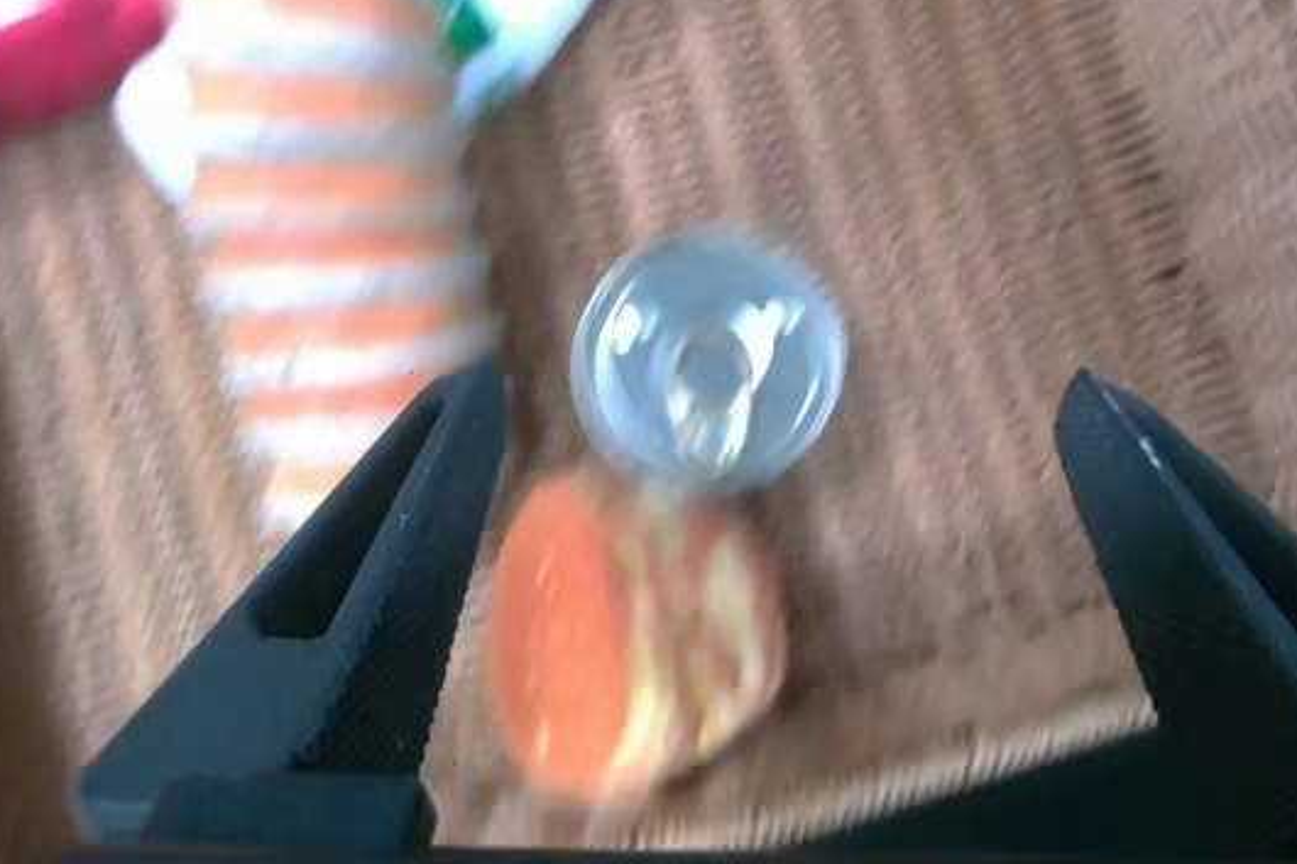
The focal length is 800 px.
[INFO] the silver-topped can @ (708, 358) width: 0.065 meters
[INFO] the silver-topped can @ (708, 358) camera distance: 0.193 meters
